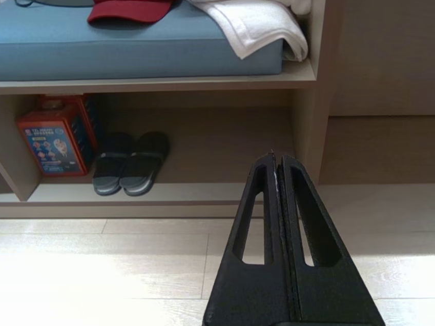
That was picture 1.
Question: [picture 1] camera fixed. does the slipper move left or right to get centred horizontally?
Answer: Right

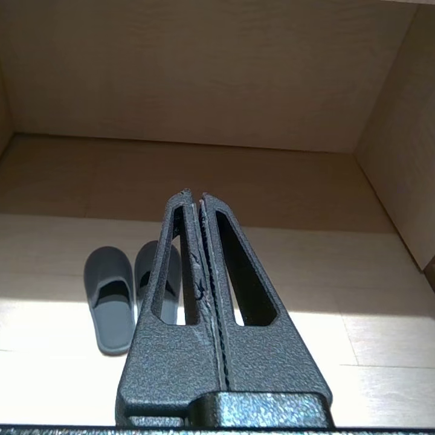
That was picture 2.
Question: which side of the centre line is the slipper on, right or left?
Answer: Left

